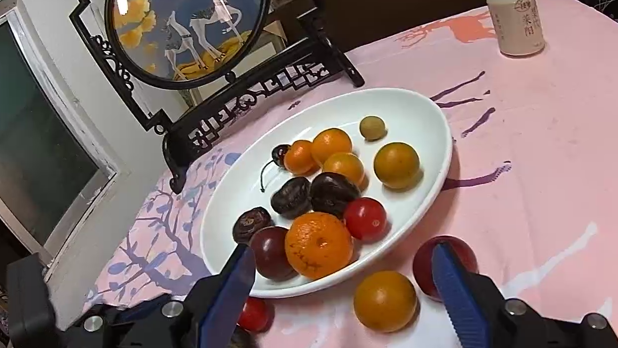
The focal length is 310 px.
If we cropped this photo down to only its right half, would the part of the white plate @ (414, 120) still be in it?
Answer:
Yes.
Turning the camera which way, left or right, would fail to move the white plate @ (414, 120) toward the centre of the frame?
Answer:
Left.
